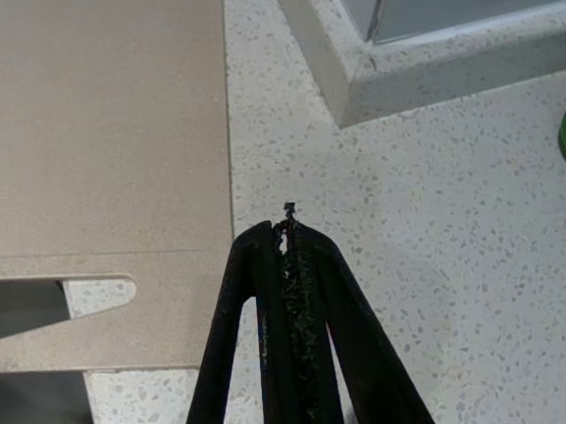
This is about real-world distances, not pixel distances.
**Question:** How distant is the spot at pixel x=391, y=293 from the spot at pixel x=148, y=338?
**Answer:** 12.3 centimeters.

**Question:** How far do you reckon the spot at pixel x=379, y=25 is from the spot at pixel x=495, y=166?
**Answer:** 10.1 centimeters.

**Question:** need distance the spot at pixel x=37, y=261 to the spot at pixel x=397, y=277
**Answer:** 18.3 centimeters.

